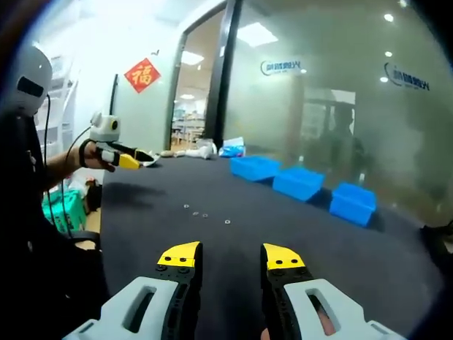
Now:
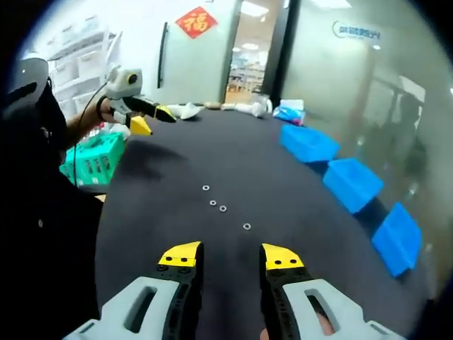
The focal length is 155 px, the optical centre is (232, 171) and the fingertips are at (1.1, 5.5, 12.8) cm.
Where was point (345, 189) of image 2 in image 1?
[293, 185]
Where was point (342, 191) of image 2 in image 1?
[291, 188]
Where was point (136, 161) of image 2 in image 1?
[119, 196]
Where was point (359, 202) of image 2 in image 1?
[308, 190]
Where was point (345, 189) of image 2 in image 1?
[292, 186]
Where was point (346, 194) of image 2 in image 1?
[296, 189]
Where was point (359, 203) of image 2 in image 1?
[308, 191]
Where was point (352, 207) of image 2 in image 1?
[303, 197]
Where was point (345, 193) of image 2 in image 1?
[294, 189]
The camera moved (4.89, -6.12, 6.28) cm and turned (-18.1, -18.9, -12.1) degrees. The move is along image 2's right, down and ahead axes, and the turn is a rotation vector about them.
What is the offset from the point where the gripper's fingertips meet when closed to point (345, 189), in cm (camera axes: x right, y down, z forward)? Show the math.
Match in image 1: (293, 185)
Lens distortion: significant, but it mostly cancels in the depth
Corrected for the turn = (293, 185) rotated by (18.1, 18.9, 12.1) degrees = (365, 155)
Parallax in y = 155 - 189 = -34 px
Pixels from centre = 155 - 171 = -16 px
Depth = (focal length · move down - pixels from centre · move ahead) / parallax = (155 · (-6.12) - (-16) · 6.28) / (-34) = (-948.6 - (-100.48)) / (-34) = -848.12 / (-34) = 24.9 cm
Right of the camera ≈ 22.7 cm
Down from the camera ≈ 3.5 cm
Offset = (right, down, depth) - fingertips = (22.7, 3.5, 24.9) - (1.1, 5.5, 12.8) = (21.6, -2.0, 12.1) cm
Between the fingers? no
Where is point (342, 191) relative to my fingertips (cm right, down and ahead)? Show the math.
Match in image 1: (291, 188)
Lens distortion: significant, but it mostly cancels in the depth
Corrected for the turn = (291, 188) rotated by (18.1, 18.9, 12.1) degrees = (360, 158)
Parallax in y = 158 - 191 = -33 px
Pixels from centre = 158 - 171 = -13 px
Depth = (focal length · move down - pixels from centre · move ahead) / parallax = (155 · (-6.12) - (-13) · 6.28) / (-33) = (-948.6 - (-81.64)) / (-33) = -866.96 / (-33) = 26.3 cm
Right of the camera ≈ 22.9 cm
Down from the camera ≈ 4.1 cm
Offset = (right, down, depth) - fingertips = (22.9, 4.1, 26.3) - (1.1, 5.5, 12.8) = (21.8, -1.4, 13.5) cm
Between the fingers? no
